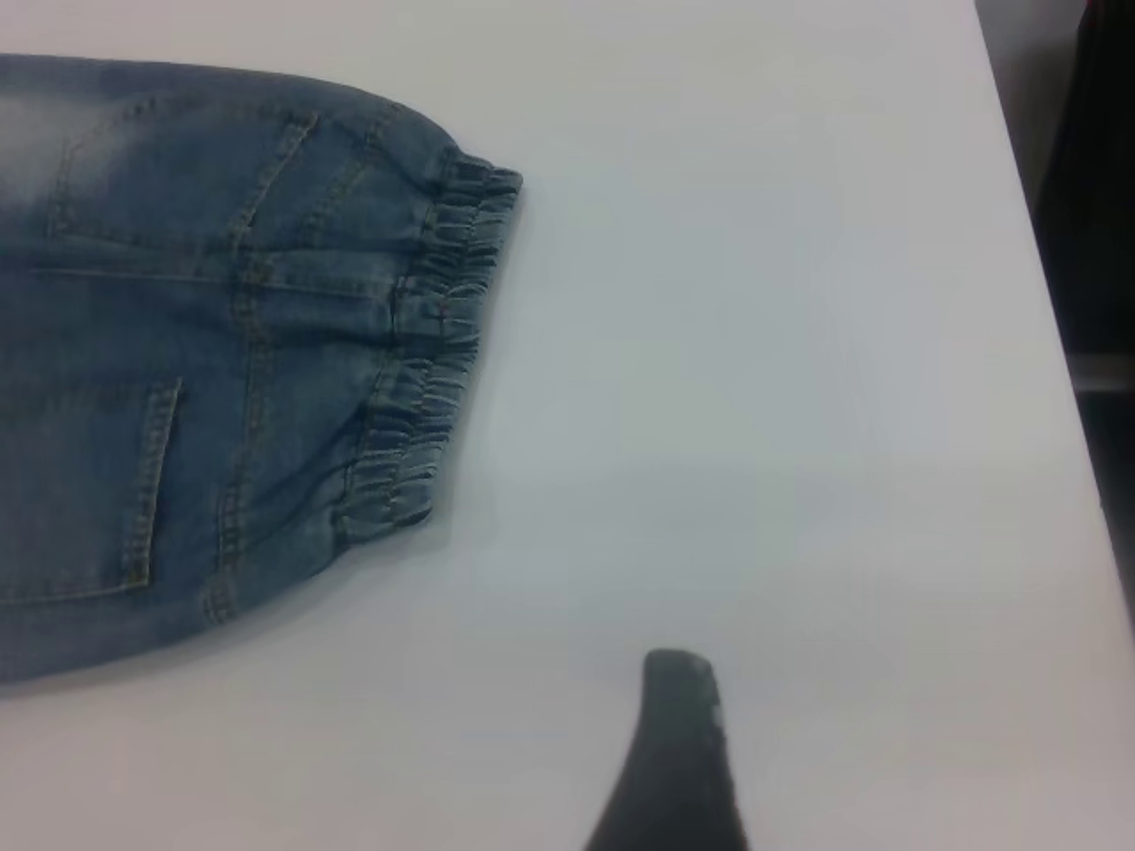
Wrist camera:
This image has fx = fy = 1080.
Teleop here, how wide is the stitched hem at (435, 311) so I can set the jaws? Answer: Something like 3.8 cm.
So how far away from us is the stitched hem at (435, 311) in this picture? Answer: Estimated at 51.0 cm.
